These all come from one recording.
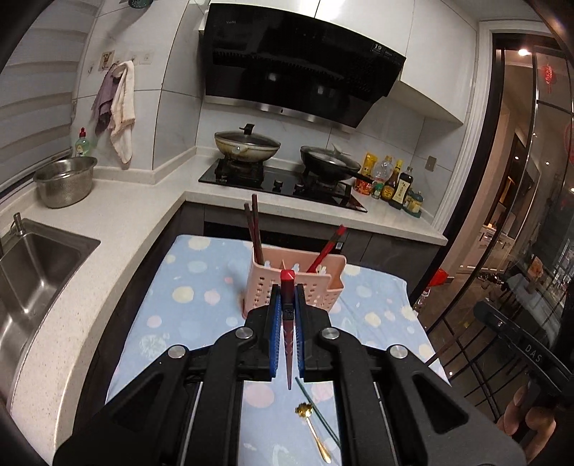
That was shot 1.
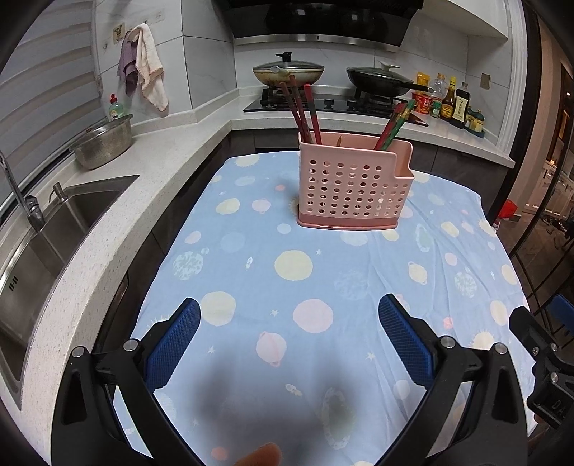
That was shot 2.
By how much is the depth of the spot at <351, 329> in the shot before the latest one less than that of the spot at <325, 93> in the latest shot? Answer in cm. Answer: 60.8 centimeters
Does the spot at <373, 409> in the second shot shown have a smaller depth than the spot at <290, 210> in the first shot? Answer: Yes
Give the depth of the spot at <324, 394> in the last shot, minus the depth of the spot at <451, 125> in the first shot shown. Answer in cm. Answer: -78.4 centimeters
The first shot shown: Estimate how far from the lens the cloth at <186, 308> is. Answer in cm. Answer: 38.8 centimeters
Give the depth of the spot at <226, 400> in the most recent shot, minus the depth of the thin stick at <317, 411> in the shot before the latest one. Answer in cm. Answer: -9.2 centimeters
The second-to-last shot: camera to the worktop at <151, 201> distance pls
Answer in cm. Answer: 60.1 centimeters
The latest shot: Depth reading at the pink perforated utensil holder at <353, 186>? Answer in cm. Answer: 30.9 centimeters
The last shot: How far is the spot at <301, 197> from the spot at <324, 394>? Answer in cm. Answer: 27.5 centimeters
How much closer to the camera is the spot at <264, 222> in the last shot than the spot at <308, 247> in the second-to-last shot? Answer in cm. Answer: 55.9 centimeters
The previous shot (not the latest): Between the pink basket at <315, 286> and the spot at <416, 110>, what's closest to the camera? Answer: The pink basket at <315, 286>
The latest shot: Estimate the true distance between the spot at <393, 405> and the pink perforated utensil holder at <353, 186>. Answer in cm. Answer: 29.6 centimeters
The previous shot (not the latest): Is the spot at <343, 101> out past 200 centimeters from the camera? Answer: No
